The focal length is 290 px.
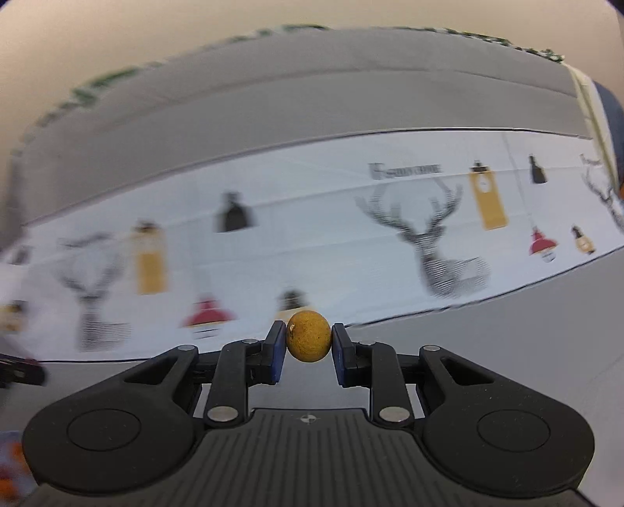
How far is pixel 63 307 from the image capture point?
444mm

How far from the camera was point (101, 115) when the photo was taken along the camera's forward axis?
1.347 feet

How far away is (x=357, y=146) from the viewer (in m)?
0.452

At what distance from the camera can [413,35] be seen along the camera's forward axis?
432mm

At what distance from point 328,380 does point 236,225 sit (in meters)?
0.277

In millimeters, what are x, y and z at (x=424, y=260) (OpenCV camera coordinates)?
(180, 1, 438)

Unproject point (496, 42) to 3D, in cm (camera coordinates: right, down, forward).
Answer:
(44.4, -52.2, 44.0)

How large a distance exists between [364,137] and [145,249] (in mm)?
423

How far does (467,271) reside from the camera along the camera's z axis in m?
0.418

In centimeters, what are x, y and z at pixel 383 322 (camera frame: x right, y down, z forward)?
(9.6, 8.2, 36.8)

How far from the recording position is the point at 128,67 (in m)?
0.492

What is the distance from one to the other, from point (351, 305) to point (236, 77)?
429 millimetres

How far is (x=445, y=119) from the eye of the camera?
1.481ft

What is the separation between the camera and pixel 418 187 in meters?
0.454

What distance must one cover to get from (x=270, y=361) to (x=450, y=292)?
0.371m

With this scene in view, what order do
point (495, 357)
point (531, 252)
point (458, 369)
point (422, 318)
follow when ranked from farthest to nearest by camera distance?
point (531, 252)
point (422, 318)
point (495, 357)
point (458, 369)

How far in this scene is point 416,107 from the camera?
448 mm

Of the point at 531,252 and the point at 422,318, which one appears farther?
the point at 531,252

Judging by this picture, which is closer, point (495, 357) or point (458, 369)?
point (458, 369)

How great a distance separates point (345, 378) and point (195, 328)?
0.377 m

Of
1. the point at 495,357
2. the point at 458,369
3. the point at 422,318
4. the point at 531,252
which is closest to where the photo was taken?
the point at 458,369

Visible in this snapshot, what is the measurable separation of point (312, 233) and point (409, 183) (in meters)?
0.183

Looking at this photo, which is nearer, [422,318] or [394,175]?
[422,318]
